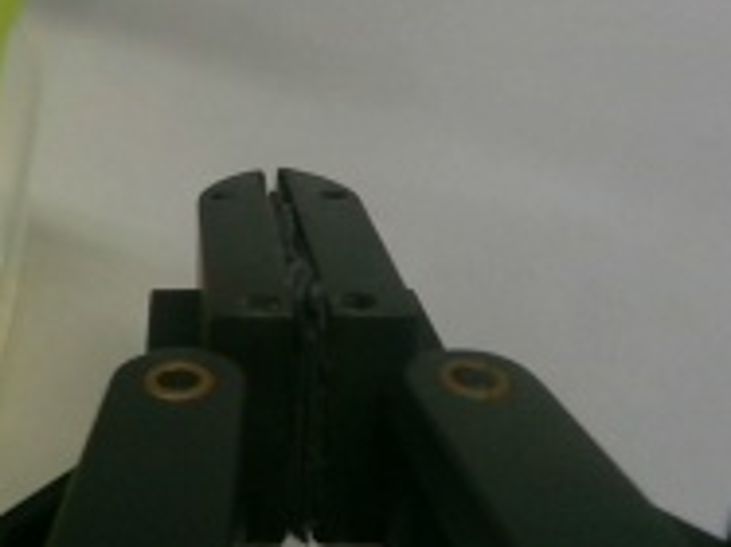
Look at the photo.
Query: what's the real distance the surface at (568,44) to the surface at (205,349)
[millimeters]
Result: 130 mm
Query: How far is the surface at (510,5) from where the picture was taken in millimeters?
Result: 182 mm
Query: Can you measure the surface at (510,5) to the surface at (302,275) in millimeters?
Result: 116 mm
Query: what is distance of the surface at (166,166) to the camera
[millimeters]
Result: 162 mm
